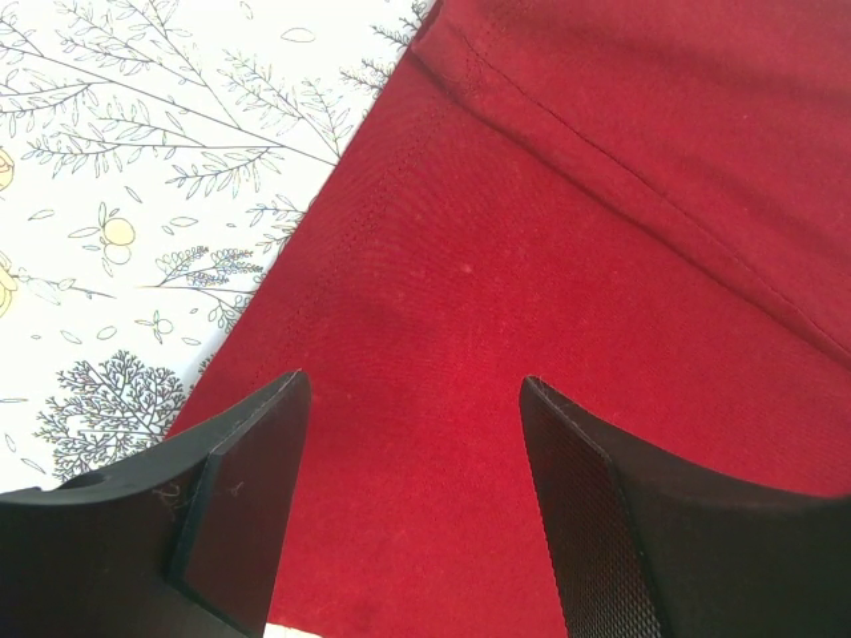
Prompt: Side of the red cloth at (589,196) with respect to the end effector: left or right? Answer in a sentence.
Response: In the photo, the red cloth at (589,196) is found to the right of the gripper.

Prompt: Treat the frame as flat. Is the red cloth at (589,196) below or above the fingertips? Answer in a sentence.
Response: The red cloth at (589,196) appears above the fingertips in the frame.

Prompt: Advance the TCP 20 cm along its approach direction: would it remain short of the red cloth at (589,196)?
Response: Nope

